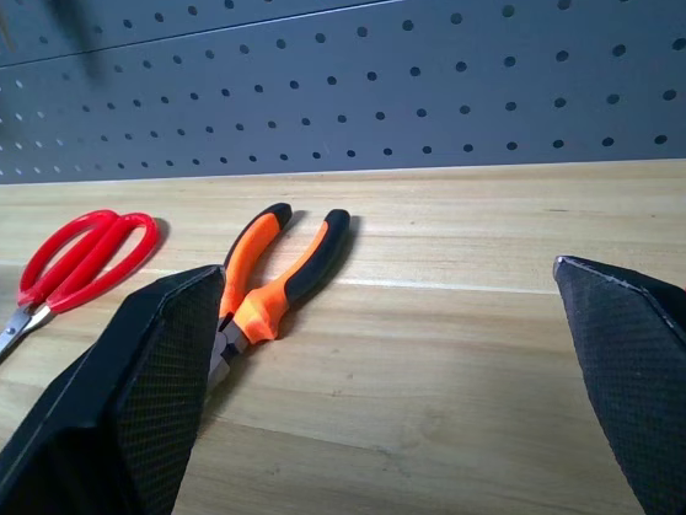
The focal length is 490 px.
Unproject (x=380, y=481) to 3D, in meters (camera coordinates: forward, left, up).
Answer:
(0.173, -0.013, -0.079)

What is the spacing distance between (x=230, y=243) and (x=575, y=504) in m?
0.218

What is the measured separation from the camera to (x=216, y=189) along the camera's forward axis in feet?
1.132

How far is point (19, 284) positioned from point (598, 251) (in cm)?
34.7

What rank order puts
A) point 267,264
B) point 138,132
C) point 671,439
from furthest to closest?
point 138,132, point 267,264, point 671,439

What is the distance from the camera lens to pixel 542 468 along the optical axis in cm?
16.0

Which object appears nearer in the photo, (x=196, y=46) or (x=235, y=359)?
(x=235, y=359)

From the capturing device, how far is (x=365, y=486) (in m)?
0.173

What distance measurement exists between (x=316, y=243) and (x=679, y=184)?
7.23 inches

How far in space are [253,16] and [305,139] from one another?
0.257 ft

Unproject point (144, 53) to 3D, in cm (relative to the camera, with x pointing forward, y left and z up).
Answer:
(30.0, 12.4, 12.7)

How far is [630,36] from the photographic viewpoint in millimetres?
220

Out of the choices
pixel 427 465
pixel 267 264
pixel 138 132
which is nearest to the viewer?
pixel 427 465

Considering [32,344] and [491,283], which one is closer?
[491,283]

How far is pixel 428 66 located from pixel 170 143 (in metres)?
0.194

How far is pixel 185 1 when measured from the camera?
269 millimetres

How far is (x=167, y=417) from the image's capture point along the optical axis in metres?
0.072

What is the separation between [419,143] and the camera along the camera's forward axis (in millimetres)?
290

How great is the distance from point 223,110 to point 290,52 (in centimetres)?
6.7

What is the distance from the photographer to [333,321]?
0.230 m

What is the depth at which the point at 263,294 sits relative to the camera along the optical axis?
222mm

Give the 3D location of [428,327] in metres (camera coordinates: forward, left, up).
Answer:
(0.214, -0.038, -0.031)
